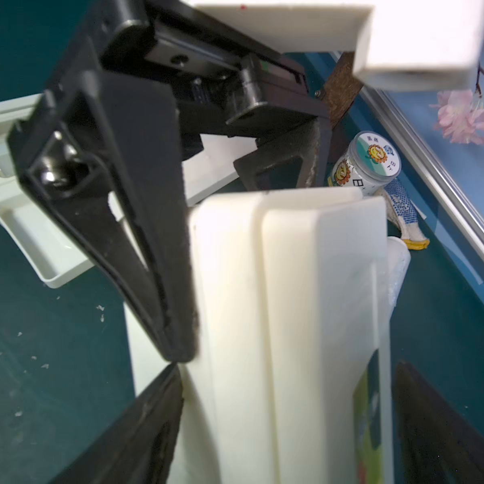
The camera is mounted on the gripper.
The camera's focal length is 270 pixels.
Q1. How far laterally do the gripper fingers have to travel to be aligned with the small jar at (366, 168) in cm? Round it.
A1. right by 12

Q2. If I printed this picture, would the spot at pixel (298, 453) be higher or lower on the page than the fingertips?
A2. lower

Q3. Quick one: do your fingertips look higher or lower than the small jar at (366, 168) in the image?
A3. lower

